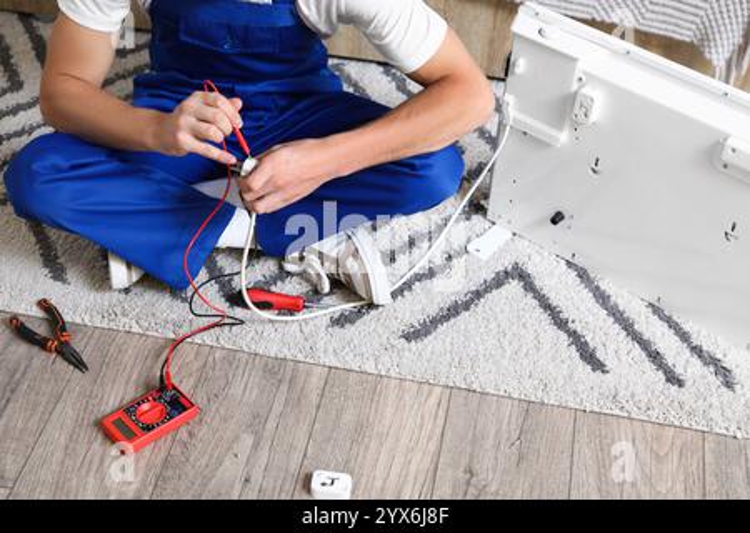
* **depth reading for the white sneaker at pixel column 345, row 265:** 8.7 feet.
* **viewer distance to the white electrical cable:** 8.9 feet.
